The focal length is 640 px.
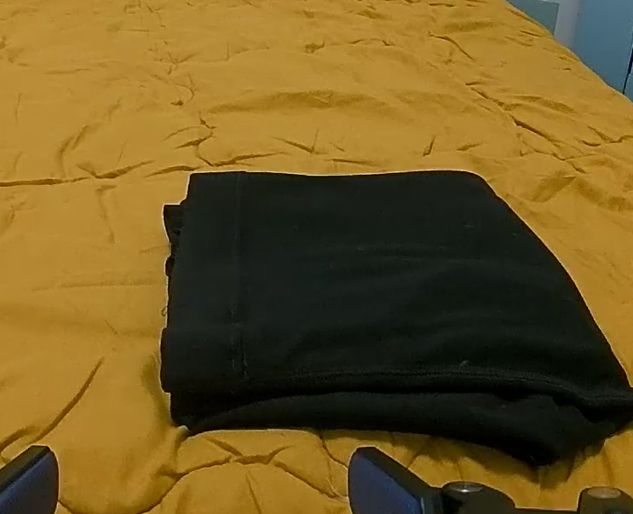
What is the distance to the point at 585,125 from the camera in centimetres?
65.5

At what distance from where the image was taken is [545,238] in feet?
1.42

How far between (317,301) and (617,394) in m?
0.16

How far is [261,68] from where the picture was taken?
2.369 ft

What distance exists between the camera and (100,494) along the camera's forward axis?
23.2cm

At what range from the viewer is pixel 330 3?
40.55 inches

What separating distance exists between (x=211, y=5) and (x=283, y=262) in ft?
2.59

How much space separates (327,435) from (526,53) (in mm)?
837

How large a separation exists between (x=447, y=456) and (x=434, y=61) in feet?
2.10

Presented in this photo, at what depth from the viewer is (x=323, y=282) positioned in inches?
13.05

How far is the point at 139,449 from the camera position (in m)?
0.25

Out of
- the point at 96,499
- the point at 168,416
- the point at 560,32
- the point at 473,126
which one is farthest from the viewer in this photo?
the point at 560,32

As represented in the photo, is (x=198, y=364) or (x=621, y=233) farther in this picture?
(x=621, y=233)

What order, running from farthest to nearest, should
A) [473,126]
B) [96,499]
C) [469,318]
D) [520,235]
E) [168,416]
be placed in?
[473,126] → [520,235] → [469,318] → [168,416] → [96,499]

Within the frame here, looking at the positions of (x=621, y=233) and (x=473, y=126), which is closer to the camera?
(x=621, y=233)

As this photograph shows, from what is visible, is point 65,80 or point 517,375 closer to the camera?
point 517,375

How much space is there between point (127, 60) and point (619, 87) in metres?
1.70

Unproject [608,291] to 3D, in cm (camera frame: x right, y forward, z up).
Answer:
(18.7, 37.9, -1.9)

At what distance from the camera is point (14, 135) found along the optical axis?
0.56m

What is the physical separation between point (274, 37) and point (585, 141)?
0.43m

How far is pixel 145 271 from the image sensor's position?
1.245 ft

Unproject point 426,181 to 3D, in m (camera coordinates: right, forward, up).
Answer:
(0.078, 0.451, 0.053)

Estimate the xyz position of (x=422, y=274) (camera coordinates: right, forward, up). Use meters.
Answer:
(0.056, 0.337, -0.009)
